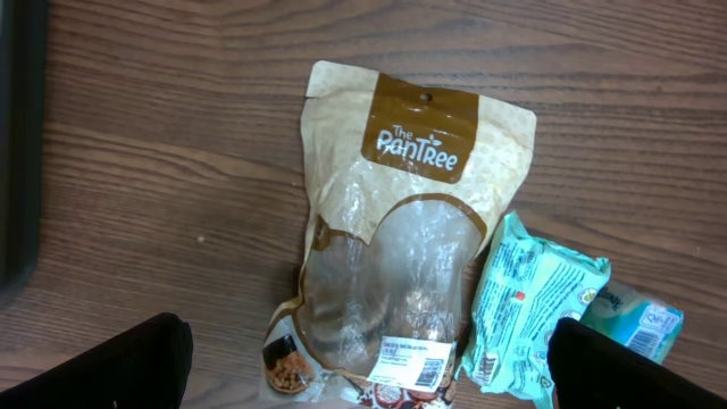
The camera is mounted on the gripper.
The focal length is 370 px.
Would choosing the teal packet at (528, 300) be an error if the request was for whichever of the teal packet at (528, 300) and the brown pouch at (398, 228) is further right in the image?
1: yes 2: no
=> 2
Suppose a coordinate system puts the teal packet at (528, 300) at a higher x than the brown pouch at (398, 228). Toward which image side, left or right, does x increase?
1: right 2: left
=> 1
